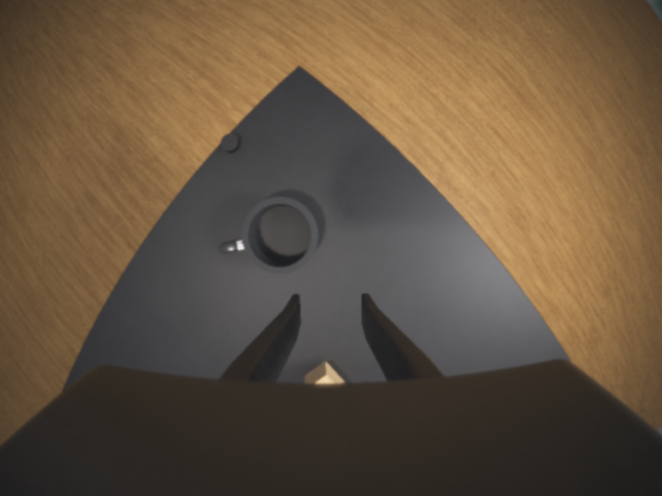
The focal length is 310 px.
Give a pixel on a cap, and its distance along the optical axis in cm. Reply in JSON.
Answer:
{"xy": [230, 143], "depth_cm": 38.4}

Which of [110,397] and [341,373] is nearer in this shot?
[110,397]

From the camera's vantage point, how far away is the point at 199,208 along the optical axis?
40.2 centimetres

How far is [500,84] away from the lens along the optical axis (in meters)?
1.296

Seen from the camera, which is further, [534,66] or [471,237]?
[534,66]

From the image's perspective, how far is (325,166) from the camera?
1.334 feet

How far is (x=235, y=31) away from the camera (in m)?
1.214

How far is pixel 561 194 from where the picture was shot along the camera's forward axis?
4.457 ft

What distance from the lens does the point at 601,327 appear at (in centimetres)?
144.8

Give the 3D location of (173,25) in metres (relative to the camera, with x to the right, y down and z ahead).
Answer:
(-0.823, -1.182, 1.188)

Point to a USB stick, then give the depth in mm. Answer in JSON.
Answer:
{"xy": [230, 247], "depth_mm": 401}

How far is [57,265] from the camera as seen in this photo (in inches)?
49.30

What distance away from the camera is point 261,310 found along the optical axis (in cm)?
41.8

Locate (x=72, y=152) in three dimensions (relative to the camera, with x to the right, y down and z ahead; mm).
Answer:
(-1400, -541, 1210)

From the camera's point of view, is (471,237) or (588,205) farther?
(588,205)

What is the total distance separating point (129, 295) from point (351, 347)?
0.351 meters

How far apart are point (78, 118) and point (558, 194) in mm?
2667

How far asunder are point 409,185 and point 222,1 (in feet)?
5.207

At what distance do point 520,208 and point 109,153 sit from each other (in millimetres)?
2089
